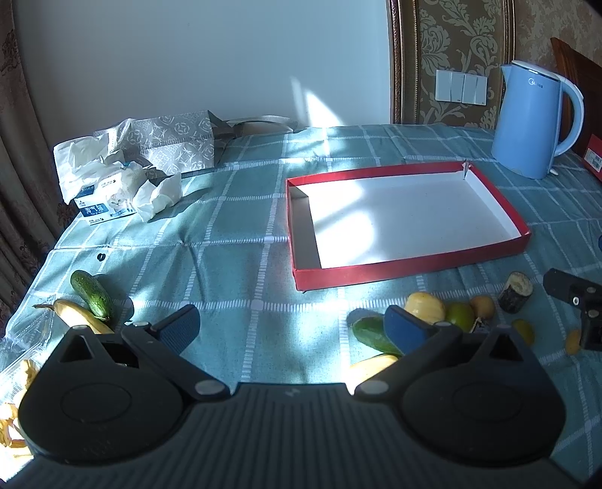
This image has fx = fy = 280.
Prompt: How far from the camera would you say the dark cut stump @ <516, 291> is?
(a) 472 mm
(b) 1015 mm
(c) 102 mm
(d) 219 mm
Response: (d) 219 mm

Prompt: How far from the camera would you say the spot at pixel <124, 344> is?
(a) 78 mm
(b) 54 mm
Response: (a) 78 mm

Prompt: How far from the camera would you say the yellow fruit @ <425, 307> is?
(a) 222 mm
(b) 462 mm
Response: (a) 222 mm

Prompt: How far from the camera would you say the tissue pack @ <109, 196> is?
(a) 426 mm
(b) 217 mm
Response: (a) 426 mm

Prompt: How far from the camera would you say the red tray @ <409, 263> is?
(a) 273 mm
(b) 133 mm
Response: (a) 273 mm

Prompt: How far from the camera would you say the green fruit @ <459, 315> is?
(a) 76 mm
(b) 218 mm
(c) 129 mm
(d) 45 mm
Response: (b) 218 mm

